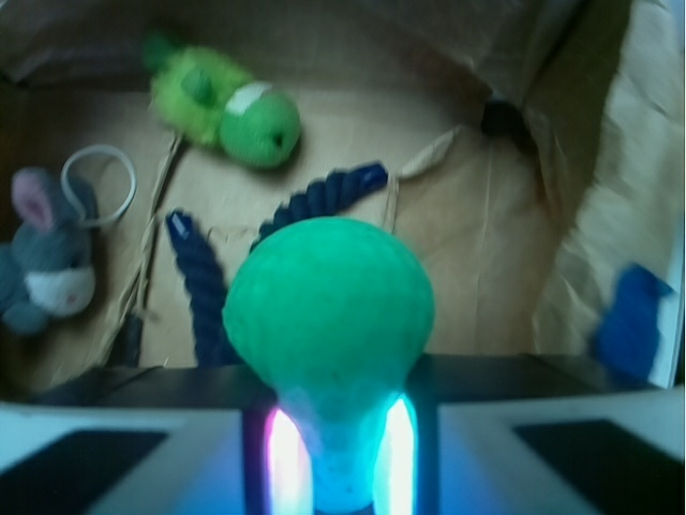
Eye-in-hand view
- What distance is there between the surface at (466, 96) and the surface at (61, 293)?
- Looks like 0.200 meters.
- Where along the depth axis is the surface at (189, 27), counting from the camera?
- Somewhere near 0.151 meters.
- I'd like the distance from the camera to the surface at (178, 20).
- Somewhere near 0.148 meters.
